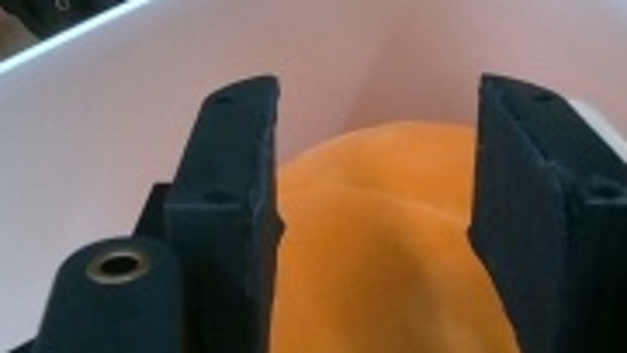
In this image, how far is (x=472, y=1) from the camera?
17.8 centimetres

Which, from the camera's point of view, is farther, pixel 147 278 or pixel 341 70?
pixel 341 70

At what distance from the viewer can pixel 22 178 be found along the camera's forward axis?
173mm

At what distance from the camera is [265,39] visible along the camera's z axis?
176 millimetres

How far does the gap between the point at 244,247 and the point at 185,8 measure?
0.097m

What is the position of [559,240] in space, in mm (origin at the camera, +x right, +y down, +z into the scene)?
(25, 6, 77)

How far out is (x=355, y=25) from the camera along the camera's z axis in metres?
0.187

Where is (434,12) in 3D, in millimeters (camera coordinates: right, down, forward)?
(31, -42, 186)

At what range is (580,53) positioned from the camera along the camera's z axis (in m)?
0.161

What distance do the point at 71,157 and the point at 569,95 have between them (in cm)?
11.6

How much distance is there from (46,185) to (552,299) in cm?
13.2

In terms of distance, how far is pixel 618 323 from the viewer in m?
0.078

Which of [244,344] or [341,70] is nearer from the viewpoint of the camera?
[244,344]

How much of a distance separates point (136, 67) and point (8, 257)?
6.3cm

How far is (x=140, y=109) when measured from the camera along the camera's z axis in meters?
0.174

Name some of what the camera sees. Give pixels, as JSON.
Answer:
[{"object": "orange plush", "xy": [396, 330]}]

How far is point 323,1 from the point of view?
0.176m
